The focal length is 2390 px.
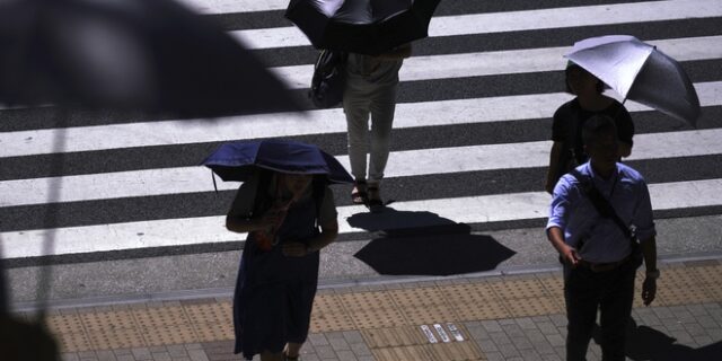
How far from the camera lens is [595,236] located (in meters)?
13.1

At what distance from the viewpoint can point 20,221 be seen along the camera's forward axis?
60.0 ft

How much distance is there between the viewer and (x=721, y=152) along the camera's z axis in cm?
2022

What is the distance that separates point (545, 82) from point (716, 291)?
18.8ft

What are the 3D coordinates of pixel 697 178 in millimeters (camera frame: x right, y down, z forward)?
(2749, -14, 19525)

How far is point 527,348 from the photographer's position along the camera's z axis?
49.2 feet

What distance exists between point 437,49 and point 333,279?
6.14 metres

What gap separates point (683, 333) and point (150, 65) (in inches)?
383

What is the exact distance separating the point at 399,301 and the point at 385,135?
8.62ft

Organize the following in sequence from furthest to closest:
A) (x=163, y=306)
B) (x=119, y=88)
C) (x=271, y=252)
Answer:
1. (x=163, y=306)
2. (x=271, y=252)
3. (x=119, y=88)

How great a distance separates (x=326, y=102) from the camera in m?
17.9

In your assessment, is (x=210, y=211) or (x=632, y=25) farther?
(x=632, y=25)

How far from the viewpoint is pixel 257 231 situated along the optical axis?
12974 millimetres

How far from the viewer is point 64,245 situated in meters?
17.7

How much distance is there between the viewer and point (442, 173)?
19565mm

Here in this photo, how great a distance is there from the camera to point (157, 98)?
236 inches

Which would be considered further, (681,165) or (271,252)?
(681,165)

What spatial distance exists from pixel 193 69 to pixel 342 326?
9155 mm

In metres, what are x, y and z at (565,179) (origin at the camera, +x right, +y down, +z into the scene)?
(1.13, 0.00, 13.17)

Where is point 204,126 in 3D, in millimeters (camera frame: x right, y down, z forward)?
(-405, -139, 6194)

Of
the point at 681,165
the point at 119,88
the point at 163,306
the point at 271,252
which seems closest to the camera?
the point at 119,88

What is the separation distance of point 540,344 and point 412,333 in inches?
32.7
